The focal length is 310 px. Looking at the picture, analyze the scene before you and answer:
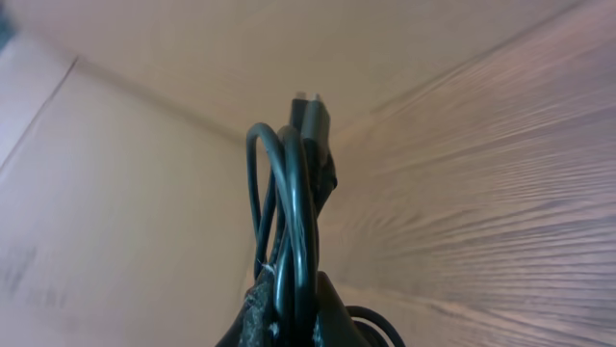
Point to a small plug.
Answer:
(310, 111)

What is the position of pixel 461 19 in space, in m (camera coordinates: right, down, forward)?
(0.225, -0.219, 0.447)

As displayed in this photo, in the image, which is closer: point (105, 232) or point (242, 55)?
point (242, 55)

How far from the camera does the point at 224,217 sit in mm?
1006

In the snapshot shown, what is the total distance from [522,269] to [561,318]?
0.176 feet

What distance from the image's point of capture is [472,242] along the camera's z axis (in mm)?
392

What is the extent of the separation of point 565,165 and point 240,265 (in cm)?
87.5

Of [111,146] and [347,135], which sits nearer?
[347,135]

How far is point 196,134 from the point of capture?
1.014 meters

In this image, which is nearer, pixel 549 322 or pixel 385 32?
pixel 549 322

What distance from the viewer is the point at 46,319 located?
29.42 inches

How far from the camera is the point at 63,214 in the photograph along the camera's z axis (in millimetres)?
807

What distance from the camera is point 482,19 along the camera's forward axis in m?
0.437

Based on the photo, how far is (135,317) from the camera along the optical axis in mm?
832

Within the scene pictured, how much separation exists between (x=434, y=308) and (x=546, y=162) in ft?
0.726

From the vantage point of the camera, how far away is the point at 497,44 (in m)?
0.468

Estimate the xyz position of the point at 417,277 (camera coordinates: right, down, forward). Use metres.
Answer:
(0.158, 0.149, 0.442)

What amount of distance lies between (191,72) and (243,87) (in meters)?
0.138
